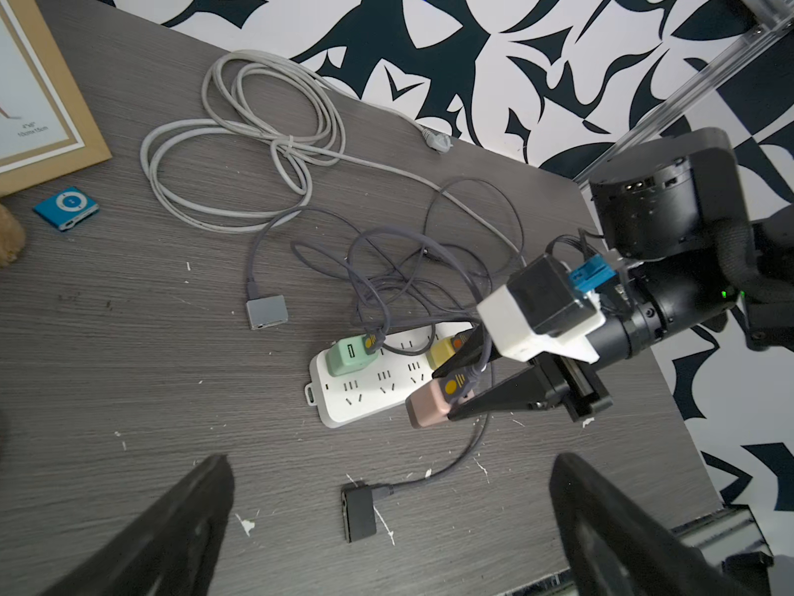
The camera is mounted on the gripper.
- what's the forward distance to the white power strip from the fingertips along the gripper's pointing direction
Give it in cm. Just the number.
= 19.9
- Which way must you shift to be aligned with the white power strip: left or right?
= left
